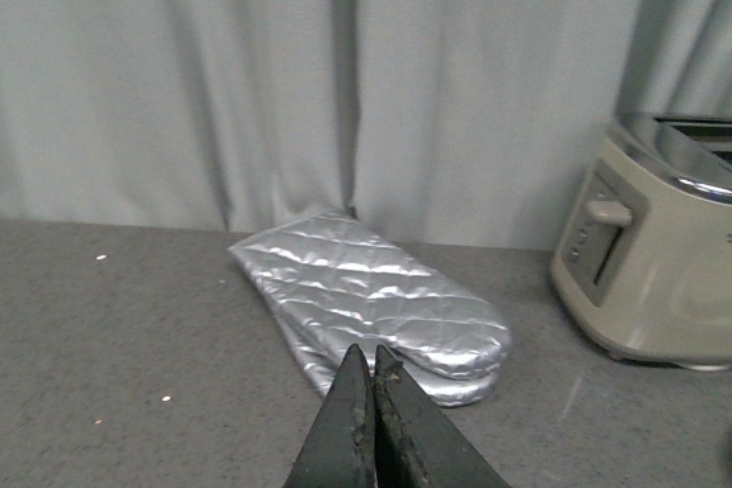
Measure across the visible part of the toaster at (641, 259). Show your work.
Real size ≈ 22.3 cm
Edge pixels: (641, 114), (641, 359)
Apparent size = 359 - 114 = 245 px
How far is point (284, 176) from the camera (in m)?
0.597
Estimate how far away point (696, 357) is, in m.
0.465
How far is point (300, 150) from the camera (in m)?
0.572
